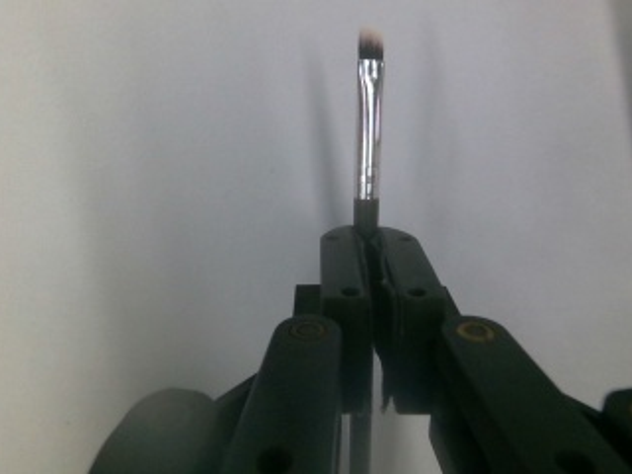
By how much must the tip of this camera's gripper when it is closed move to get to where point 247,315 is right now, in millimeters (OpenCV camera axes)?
(-33, 18, 24)

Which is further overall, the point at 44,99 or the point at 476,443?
the point at 44,99

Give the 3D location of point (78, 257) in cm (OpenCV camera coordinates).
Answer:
(-7.4, 0.6, 13.6)

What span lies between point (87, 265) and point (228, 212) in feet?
0.154

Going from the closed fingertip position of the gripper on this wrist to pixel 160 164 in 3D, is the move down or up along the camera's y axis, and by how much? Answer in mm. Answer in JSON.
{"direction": "up", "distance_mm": 29}

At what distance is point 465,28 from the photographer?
132 millimetres

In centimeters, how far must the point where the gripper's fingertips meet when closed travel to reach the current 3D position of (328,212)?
2.7

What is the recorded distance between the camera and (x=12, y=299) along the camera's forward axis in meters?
0.136

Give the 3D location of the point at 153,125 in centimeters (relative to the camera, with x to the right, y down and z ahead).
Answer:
(-5.0, -3.4, 13.3)

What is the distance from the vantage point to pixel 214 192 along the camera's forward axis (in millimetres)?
134

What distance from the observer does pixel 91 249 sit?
13.5 centimetres

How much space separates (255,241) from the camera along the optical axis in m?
0.135

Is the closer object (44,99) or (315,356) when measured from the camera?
(315,356)

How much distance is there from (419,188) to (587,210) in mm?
55

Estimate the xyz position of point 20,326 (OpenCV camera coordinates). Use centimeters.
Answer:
(-9.3, 2.8, 13.7)

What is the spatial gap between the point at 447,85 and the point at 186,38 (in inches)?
3.22

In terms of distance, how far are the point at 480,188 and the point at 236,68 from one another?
8.5 cm

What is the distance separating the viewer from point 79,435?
13.9 centimetres

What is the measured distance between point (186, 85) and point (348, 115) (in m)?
0.051

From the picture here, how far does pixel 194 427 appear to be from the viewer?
5.4cm

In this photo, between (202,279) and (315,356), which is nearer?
(315,356)

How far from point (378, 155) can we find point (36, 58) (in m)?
0.109

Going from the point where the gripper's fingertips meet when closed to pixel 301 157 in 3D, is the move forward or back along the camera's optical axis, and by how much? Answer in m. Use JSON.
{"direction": "forward", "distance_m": 0.021}

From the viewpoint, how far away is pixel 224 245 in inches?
5.32

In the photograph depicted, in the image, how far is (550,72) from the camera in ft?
0.434
